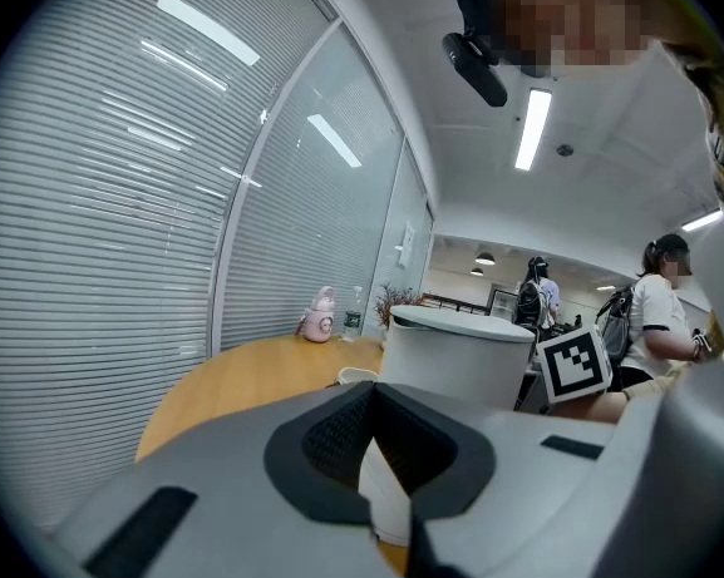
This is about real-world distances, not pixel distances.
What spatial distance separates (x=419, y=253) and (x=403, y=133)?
1647 millimetres

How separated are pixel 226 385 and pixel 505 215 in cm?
402.9

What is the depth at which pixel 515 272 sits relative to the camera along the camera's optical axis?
3.83 m

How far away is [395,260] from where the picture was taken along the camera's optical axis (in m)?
1.86

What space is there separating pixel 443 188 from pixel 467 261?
6.605ft

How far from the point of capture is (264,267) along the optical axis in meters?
0.68

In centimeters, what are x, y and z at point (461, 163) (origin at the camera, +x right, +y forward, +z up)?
(178.3, 285.3, 232.8)

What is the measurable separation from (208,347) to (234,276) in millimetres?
263

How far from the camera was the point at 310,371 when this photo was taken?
0.47 m

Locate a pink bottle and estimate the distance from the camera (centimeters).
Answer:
(318,314), 66.9 centimeters

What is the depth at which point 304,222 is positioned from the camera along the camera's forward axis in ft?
2.63

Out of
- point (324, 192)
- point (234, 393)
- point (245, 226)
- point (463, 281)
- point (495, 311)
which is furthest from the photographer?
point (463, 281)

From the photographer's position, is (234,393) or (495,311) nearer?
(234,393)

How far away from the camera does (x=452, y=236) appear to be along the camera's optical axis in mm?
3198

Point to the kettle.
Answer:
(454, 357)

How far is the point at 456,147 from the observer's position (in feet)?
8.30

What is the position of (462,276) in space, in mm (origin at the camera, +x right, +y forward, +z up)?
(2542, 4427, 331)

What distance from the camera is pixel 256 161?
1.766 feet

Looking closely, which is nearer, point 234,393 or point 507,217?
point 234,393
